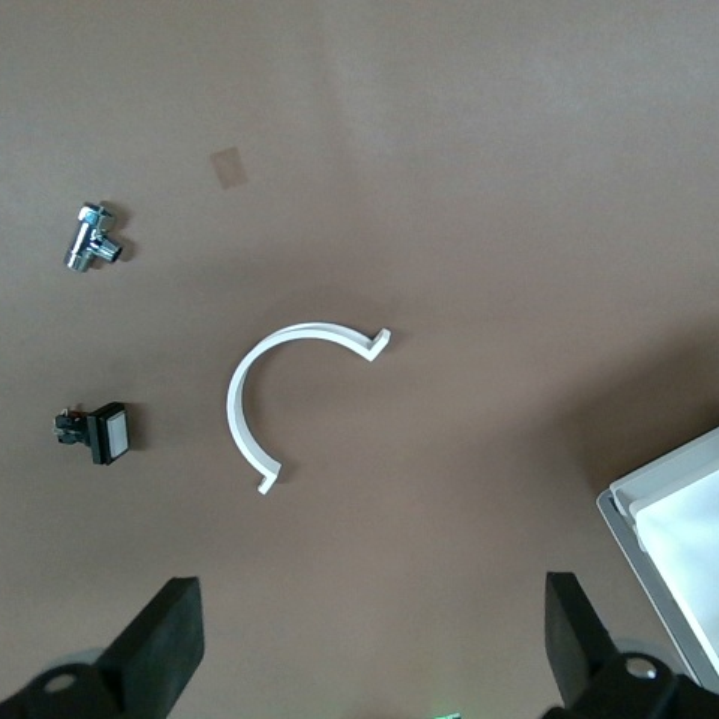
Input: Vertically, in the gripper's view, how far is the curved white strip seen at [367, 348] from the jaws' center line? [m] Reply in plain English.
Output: 0.047 metres up in the tool frame.
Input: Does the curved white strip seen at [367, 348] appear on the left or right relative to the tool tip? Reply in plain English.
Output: Left!
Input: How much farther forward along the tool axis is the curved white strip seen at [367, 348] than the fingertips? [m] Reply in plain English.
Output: 0.359 metres.
